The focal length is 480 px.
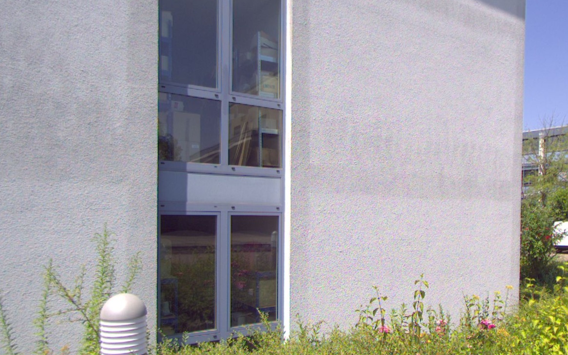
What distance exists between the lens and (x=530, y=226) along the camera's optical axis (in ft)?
49.4

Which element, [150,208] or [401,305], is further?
[401,305]

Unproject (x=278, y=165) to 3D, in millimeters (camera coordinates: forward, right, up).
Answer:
(7220, -70, 160)

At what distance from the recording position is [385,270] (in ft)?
26.1

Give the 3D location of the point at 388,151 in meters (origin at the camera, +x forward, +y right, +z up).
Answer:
(8.10, 1.80, 0.44)

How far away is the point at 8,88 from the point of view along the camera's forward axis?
217 inches

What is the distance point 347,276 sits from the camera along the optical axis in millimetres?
7569

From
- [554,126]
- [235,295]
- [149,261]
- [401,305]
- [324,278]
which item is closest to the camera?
[149,261]

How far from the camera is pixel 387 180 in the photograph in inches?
318

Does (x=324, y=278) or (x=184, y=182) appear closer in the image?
(x=184, y=182)

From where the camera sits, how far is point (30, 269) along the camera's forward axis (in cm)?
548

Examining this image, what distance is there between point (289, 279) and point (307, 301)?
431 mm

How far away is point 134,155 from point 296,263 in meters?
2.67

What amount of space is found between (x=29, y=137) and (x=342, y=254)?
446 centimetres

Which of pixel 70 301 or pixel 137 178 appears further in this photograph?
pixel 137 178

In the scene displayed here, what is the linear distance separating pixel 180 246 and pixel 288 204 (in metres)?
4.23

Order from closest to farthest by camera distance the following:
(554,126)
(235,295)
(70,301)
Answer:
(70,301), (235,295), (554,126)

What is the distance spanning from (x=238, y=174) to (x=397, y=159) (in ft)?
9.51

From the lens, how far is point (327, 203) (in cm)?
742

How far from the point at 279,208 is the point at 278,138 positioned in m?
1.03

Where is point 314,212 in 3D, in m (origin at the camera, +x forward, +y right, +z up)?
(7.30, 0.48, -0.51)

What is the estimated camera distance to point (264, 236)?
778 cm

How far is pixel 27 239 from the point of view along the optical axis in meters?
5.51
